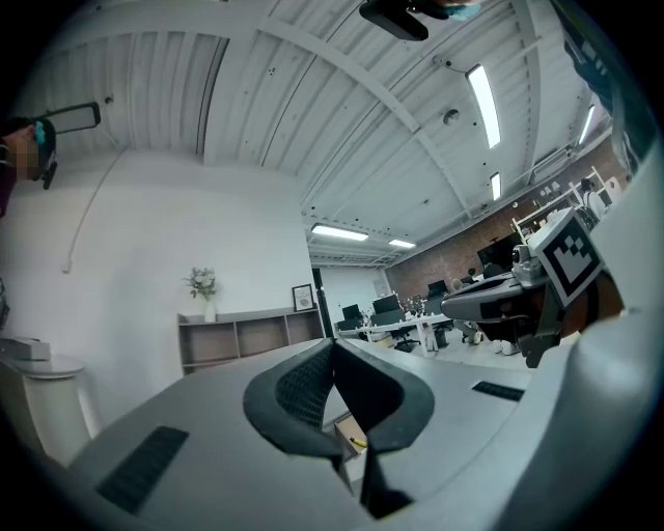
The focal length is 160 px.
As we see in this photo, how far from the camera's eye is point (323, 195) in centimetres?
234.7

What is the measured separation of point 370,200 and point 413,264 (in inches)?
147.13

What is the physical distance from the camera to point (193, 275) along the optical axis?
0.726m

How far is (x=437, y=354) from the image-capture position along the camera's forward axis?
2.369 metres

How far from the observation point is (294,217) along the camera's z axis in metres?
1.555

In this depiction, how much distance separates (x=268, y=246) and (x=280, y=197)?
24.86 inches

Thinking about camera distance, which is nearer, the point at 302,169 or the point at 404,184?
the point at 302,169

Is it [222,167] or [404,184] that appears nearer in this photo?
[222,167]

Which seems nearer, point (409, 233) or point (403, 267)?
point (409, 233)

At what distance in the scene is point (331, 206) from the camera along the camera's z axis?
8.707 feet

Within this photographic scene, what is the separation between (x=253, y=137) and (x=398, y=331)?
4404 mm

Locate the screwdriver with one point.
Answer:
(358, 443)

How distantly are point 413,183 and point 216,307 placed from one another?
3218 millimetres

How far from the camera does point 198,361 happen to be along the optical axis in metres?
0.665

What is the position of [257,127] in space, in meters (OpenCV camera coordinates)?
(-0.710, -1.341, 1.154)

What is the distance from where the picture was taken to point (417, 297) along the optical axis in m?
2.792

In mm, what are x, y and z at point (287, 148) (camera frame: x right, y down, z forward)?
(-476, -1291, 1486)

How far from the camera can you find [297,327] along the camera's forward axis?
1129mm
